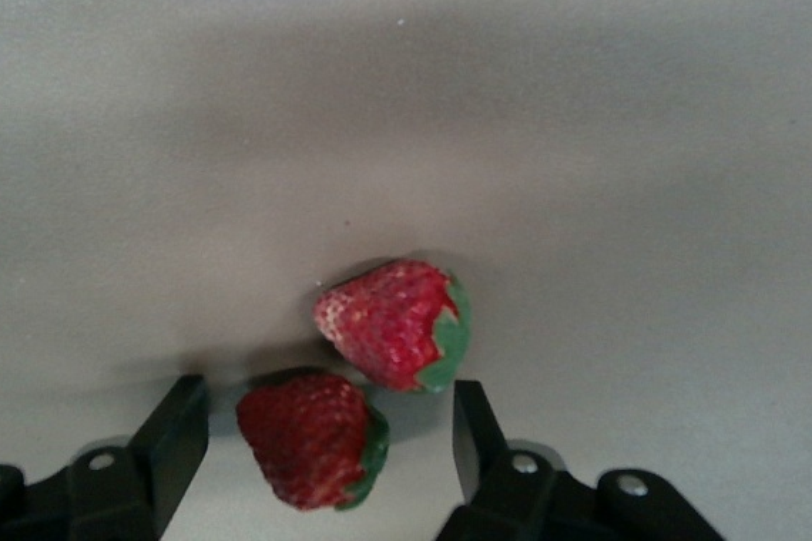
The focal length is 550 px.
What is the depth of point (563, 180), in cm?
13.8
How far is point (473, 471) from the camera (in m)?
0.123
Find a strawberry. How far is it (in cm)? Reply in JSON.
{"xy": [398, 319], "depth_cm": 12.4}
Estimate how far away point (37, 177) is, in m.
0.127
